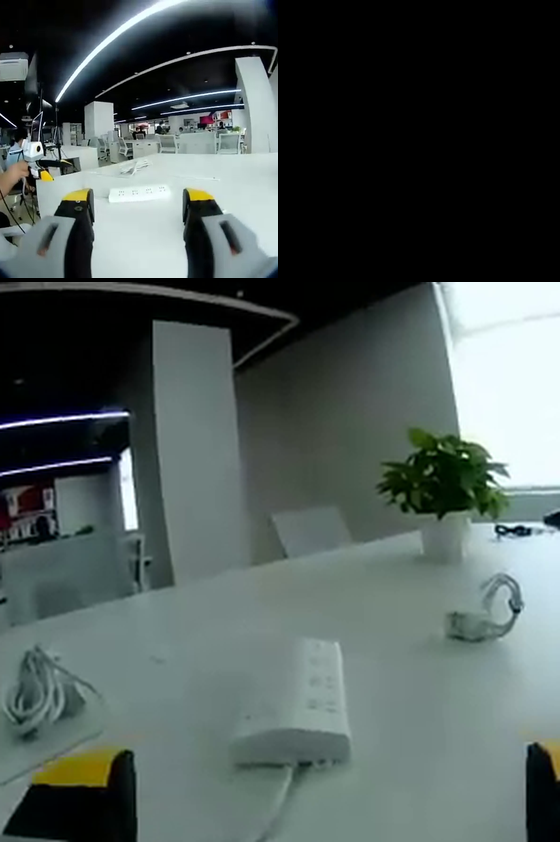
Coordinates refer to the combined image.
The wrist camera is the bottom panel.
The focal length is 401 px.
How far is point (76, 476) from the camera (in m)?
4.822
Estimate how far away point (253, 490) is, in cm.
459.3
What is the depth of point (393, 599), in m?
0.748
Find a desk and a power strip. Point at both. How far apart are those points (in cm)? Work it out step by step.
Desk: at (455, 735), depth ≈ 29.7 cm
Power strip: at (297, 701), depth ≈ 32.6 cm
Difference across the image ≈ 13.3 cm
Depth difference = 32.6 − 29.7 = 2.9 cm
Distance = √(difference across the image² + depth difference²) = √(13.3² + 2.9²) = 13.6 cm
